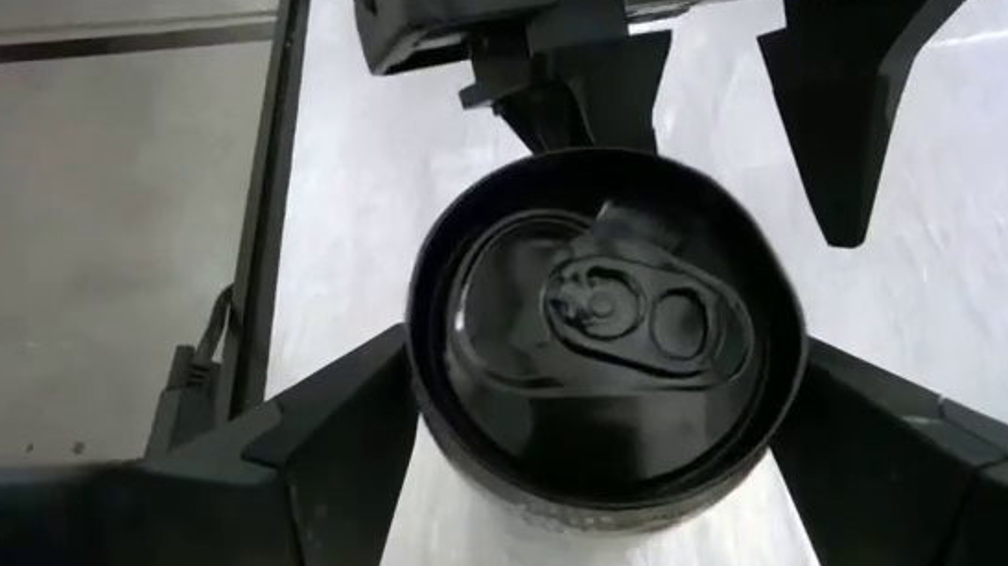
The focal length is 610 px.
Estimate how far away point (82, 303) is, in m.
1.211
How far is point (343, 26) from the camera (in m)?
0.354
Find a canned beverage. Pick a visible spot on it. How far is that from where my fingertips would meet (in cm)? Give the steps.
Where the fingertips would meet: pixel (588, 363), depth ≈ 10.9 cm
Canned beverage: pixel (605, 323), depth ≈ 9.0 cm
Ahead = object depth - fingertip depth = 9.0 - 10.9 = -1.9 cm
Right of the fingertips ≈ 0.1 cm
Down from the fingertips ≈ -0.9 cm
Distance = √(ahead² + right² + down²) = √((-1.9)² + 0.1² + (-0.9)²) = 2.1 cm
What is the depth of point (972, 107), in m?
0.309
